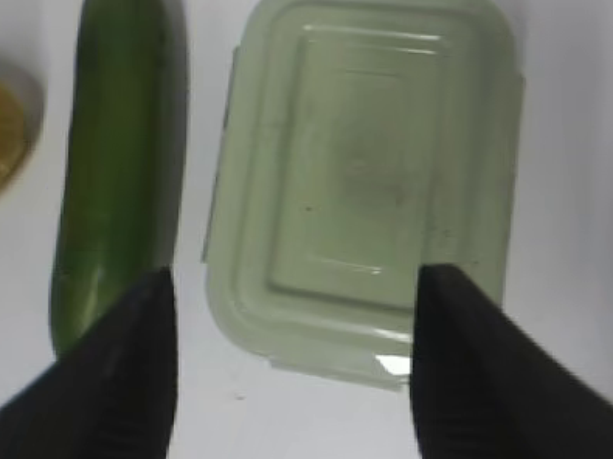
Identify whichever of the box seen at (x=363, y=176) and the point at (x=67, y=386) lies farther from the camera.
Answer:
the box seen at (x=363, y=176)
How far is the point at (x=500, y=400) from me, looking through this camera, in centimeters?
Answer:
8.3 centimeters
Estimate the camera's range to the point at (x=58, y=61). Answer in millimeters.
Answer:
356 millimeters
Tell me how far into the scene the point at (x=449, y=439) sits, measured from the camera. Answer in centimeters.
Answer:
10.4 centimeters
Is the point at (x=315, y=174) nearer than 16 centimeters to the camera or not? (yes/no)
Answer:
no
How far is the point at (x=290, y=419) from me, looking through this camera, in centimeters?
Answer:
32.7 centimeters
